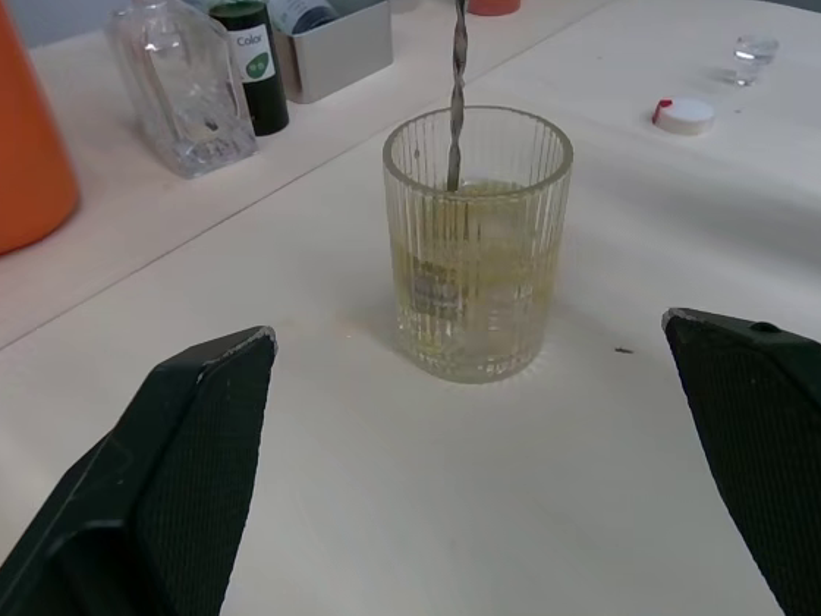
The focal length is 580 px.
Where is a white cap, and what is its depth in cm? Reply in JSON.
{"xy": [683, 115], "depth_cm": 39.1}
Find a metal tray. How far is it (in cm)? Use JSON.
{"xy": [332, 44], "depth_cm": 44.4}
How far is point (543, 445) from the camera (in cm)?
22.2
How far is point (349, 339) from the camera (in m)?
0.27
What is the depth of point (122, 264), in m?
0.32
